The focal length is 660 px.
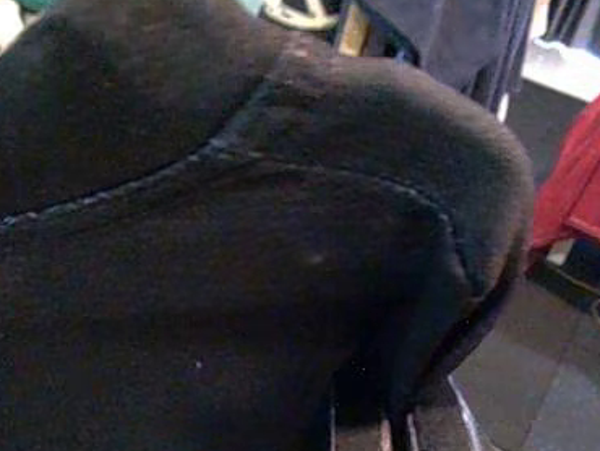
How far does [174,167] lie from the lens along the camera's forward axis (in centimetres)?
7.1

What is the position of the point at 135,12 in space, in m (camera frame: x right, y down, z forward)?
(-0.016, -0.021, 0.068)

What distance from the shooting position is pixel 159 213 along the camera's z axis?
73 millimetres

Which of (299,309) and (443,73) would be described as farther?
(443,73)

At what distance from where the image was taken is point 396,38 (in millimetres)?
389

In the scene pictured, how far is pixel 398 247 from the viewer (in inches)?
2.97

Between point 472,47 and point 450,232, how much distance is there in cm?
39.0

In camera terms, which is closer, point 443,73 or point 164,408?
point 164,408

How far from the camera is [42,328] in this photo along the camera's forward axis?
0.082 meters

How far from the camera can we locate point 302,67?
7.0 cm

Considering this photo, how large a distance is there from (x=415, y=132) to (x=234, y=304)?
0.098 feet

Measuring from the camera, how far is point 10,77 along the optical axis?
0.227 ft

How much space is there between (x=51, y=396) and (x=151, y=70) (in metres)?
0.047

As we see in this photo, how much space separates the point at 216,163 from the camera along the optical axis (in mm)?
71

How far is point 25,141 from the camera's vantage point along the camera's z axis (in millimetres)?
71

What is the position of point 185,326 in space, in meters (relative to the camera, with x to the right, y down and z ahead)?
(-0.014, 0.013, 0.083)

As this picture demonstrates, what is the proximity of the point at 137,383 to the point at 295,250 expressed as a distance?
0.100 feet

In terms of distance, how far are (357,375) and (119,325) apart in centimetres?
3.1

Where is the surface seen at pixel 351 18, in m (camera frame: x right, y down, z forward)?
(0.031, -0.125, 0.414)
